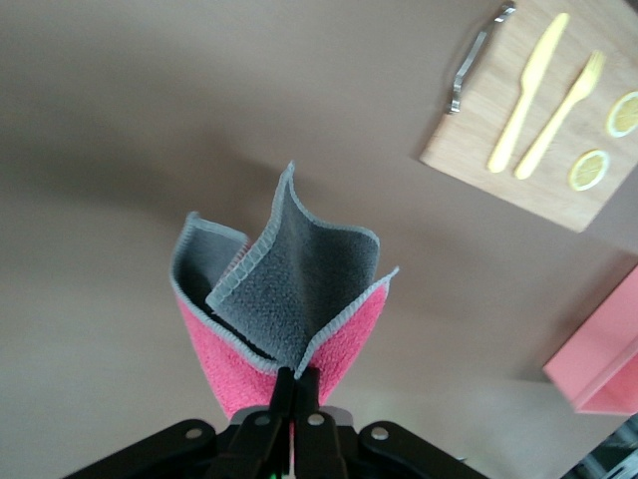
Which of point (526, 356) or point (497, 129) is the shorter distance from the camera?
Options: point (526, 356) | point (497, 129)
point (497, 129)
Figure out whether point (294, 234) or point (579, 186) is nearer the camera.
Options: point (579, 186) | point (294, 234)
point (294, 234)
How far does the camera sit from point (518, 371)?
Options: 33.3 cm | 21.3 cm | 81.0 cm | 51.9 cm
81.0 cm
Point (159, 72) — depth?
Options: 64.8 cm | 32.9 cm
32.9 cm
Point (459, 410) is how far from the camera?
Options: 82.0 cm | 135.8 cm
82.0 cm
What's the spatial distance between point (159, 72) and point (526, 356)?
Options: 159.8 cm | 41.5 cm | 81.4 cm
81.4 cm
